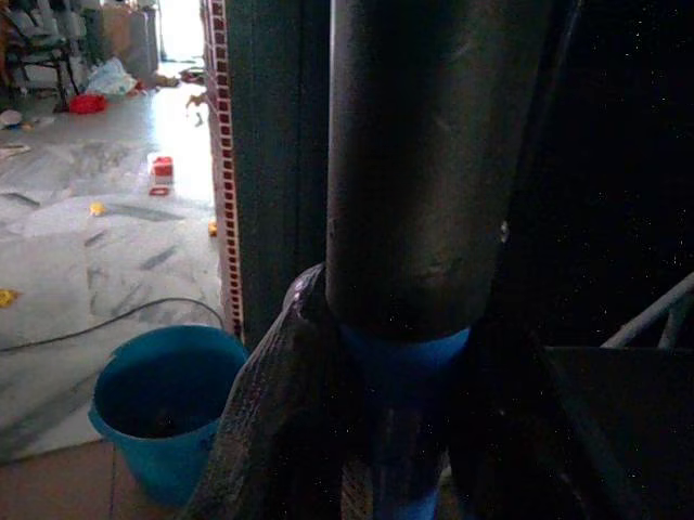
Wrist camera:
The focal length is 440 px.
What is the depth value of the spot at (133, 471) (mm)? 818 mm
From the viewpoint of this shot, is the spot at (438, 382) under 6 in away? yes
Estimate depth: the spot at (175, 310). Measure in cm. 134 cm
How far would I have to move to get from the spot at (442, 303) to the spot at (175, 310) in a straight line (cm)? 139 cm
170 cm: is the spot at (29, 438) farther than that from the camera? no
